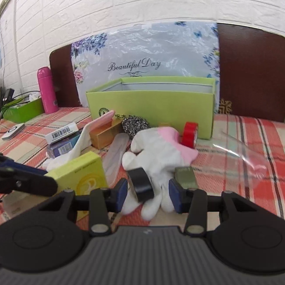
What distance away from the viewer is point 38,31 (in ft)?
1.723

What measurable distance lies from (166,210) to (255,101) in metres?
0.369

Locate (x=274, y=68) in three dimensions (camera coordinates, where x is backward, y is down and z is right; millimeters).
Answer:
(-278, -189, 332)

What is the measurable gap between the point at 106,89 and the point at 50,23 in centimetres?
48.8

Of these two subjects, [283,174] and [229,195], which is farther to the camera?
[283,174]

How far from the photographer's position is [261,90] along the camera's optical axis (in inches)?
12.71

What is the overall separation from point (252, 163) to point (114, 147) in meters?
0.227

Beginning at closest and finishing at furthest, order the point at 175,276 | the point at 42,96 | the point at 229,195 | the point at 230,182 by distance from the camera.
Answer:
the point at 175,276, the point at 229,195, the point at 230,182, the point at 42,96

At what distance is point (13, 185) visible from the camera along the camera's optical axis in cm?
8.5

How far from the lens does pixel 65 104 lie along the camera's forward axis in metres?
0.639

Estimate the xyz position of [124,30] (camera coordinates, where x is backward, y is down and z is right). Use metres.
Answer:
(-0.391, -0.325, -0.054)

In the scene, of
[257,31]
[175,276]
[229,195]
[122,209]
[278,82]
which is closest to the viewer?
[175,276]

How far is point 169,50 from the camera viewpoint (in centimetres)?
37.7

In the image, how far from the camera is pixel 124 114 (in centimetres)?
34.1

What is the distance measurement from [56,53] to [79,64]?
0.161 m

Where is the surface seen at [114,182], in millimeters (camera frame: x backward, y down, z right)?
(-223, 57, -39)

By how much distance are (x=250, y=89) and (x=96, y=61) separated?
0.469 metres

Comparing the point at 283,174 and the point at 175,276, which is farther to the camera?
the point at 283,174

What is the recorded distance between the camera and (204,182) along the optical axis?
0.684 ft

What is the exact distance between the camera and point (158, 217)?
17.0cm

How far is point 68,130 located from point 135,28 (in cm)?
33.3

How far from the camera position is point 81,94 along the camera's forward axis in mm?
568
